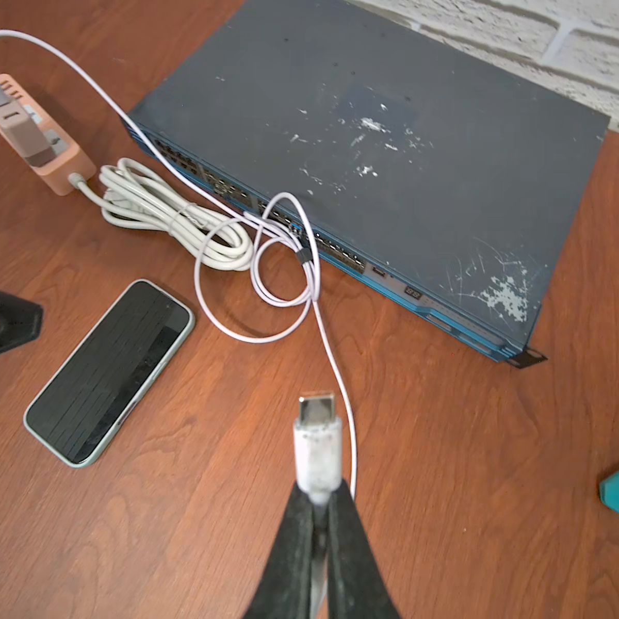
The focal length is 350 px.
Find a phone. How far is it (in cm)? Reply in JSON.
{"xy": [82, 405], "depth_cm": 29.5}
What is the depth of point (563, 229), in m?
0.330
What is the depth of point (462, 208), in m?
0.336
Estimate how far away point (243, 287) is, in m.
0.348
